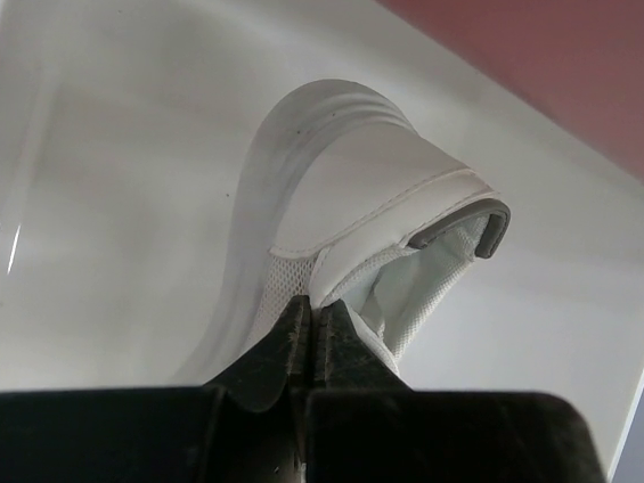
Query: Of the spot at pixel [530, 480] and the spot at pixel [122, 23], which lies nearer to the camera?
Result: The spot at pixel [530, 480]
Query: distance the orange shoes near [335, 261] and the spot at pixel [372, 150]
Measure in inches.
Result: Not in this picture
Query: Locate a white shoe with one point.
Result: [357, 193]
